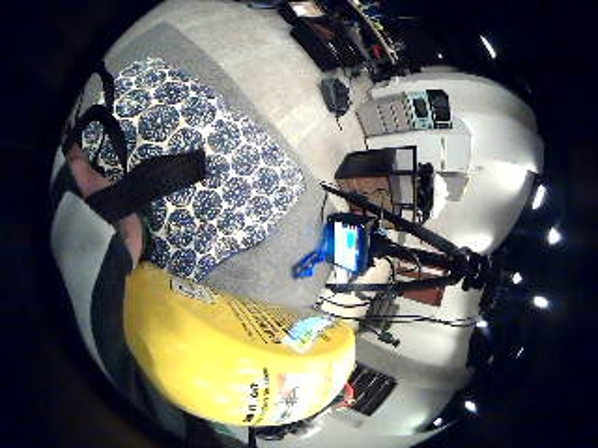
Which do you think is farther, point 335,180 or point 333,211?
point 335,180

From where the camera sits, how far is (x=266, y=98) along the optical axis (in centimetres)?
70.3

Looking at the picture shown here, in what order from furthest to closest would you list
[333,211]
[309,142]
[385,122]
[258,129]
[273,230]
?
[385,122], [309,142], [333,211], [273,230], [258,129]

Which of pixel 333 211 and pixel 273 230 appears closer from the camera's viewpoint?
pixel 273 230

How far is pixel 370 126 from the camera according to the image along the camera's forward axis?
1570 mm

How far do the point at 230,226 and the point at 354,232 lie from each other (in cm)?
23.3

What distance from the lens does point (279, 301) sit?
0.26 m

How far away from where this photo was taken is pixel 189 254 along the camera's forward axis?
12.7 centimetres

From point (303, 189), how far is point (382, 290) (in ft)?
1.06

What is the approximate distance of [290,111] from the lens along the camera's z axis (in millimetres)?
842

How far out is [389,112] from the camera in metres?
1.34

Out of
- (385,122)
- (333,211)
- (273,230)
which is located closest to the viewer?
(273,230)

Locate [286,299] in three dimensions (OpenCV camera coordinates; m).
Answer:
(-0.036, 0.183, 0.278)

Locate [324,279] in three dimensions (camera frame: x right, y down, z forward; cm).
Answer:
(5.8, 17.6, 36.8)

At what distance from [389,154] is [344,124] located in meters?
0.59

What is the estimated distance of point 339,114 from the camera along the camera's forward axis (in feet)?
3.86

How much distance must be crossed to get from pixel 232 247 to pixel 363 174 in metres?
1.18

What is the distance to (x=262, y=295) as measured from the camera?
23.4 cm

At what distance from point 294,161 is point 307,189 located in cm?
6.2

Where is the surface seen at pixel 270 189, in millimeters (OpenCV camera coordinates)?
(-47, -38, 196)

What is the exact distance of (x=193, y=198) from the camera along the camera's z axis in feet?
0.41

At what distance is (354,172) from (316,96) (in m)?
0.76

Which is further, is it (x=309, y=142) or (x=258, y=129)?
(x=309, y=142)
